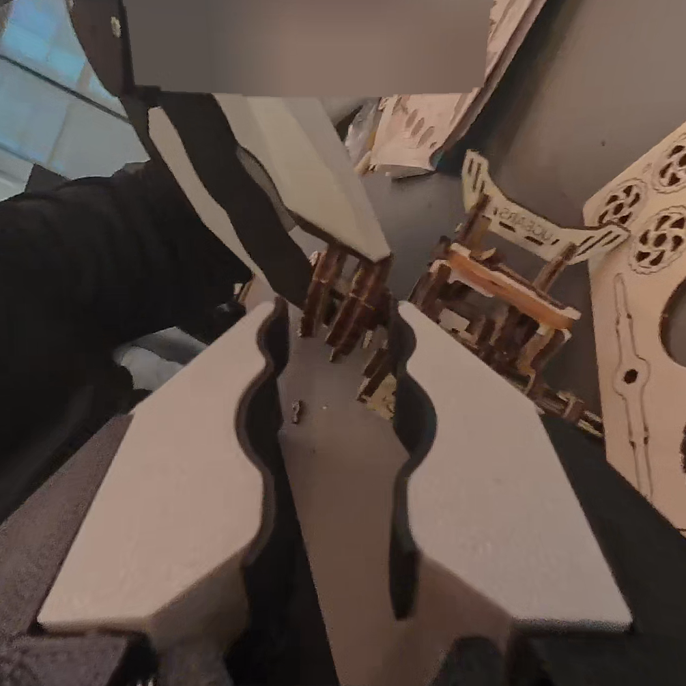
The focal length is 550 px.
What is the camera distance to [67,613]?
0.06 metres

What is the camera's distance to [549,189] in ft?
0.78

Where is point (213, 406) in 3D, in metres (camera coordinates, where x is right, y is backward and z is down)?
(-0.023, -0.094, 0.011)

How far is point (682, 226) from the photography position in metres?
0.16

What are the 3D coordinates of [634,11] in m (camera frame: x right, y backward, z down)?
(0.121, -0.236, -0.139)

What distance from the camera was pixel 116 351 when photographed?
1.336 feet

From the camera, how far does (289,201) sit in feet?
0.47

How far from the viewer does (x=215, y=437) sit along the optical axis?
0.09 m

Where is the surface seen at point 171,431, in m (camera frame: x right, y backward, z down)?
(-0.028, -0.088, 0.014)

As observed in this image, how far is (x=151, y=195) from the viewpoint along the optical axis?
409mm

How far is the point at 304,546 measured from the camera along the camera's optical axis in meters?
0.34

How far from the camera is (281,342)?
0.13 meters
